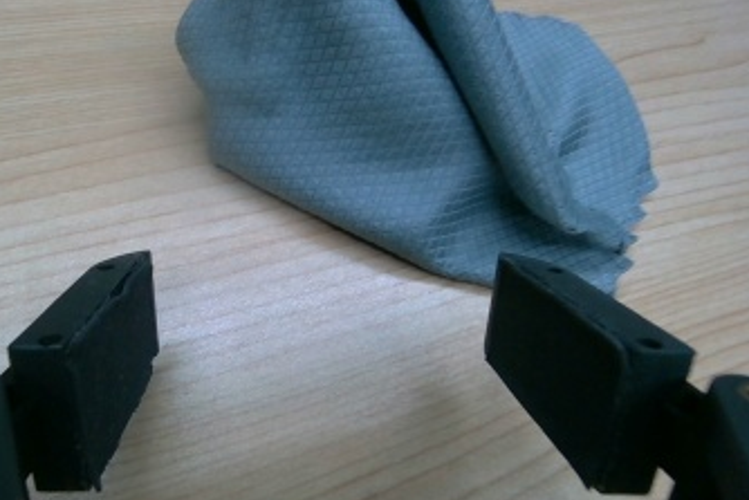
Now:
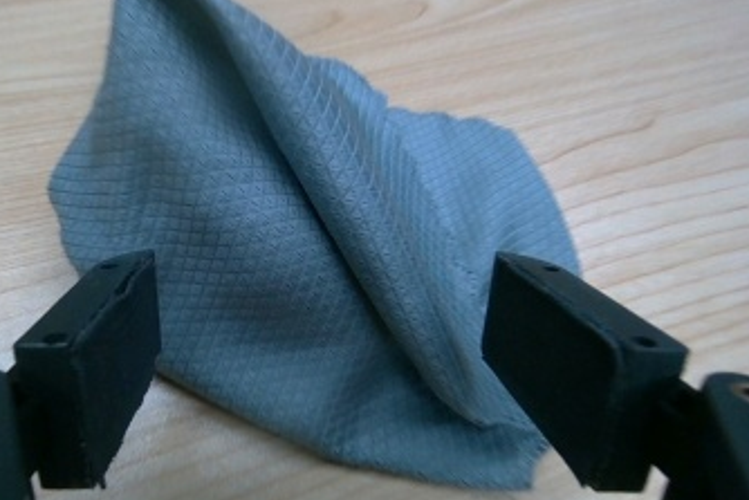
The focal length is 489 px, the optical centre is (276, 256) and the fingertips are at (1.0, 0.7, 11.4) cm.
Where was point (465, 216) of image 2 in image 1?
[542, 89]
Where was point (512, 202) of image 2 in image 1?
[585, 79]
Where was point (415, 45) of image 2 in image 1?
out of view
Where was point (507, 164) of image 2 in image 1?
[578, 51]
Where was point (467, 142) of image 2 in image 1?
[539, 34]
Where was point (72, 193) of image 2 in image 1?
[207, 27]
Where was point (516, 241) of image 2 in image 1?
[589, 112]
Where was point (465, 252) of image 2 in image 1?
[544, 116]
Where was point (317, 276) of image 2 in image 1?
[433, 95]
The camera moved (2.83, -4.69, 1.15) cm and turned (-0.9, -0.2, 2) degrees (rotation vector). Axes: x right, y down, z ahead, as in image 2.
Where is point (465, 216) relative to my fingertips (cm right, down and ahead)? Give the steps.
Same point in image 1: (542, 89)
Lens distortion: small
Without the rotation = (542, 89) rotated by (0.9, 0.2, -2) degrees = (540, 71)
Parallax in y = 71 - 216 = -145 px
Pixels from centre = 71 - 256 = -185 px
Depth = (focal length * move down - pixels from centre * move ahead) / parallax = (489 * (-4.69) - (-185) * 1.15) / (-145) = (-2293.41 - (-212.75)) / (-145) = -2080.66 / (-145) = 14.3 cm
Right of the camera = (x - centre x) * depth / focal length = (465 - 276) * 14.3 / 489 = 5.5 cm
Down from the camera = (y - centre y) * depth / focal length = (216 - 256) * 14.3 / 489 = -1.2 cm
From the fingertips = (right, down, depth) - fingertips = (5.5, -1.2, 14.3) - (1.0, 0.7, 11.4) = (4.5, -1.9, 2.9) cm
Would closing now pinch that exact spot? no
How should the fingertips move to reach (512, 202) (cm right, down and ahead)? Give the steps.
Same point in image 1: (585, 79)
Lens distortion: small
Without the rotation = (585, 79) rotated by (0.9, 0.2, -2) degrees = (583, 59)
Parallax in y = 59 - 202 = -143 px
Pixels from centre = 59 - 256 = -197 px
Depth = (focal length * move down - pixels from centre * move ahead) / parallax = (489 * (-4.69) - (-197) * 1.15) / (-143) = (-2293.41 - (-226.55)) / (-143) = -2066.86 / (-143) = 14.5 cm
Right of the camera = (x - centre x) * depth / focal length = (512 - 276) * 14.5 / 489 = 7.0 cm
Down from the camera = (y - centre y) * depth / focal length = (202 - 256) * 14.5 / 489 = -1.6 cm
From the fingertips = (right, down, depth) - fingertips = (7.0, -1.6, 14.5) - (1.0, 0.7, 11.4) = (6.0, -2.3, 3.1) cm
Would closing now pinch that exact spot? no
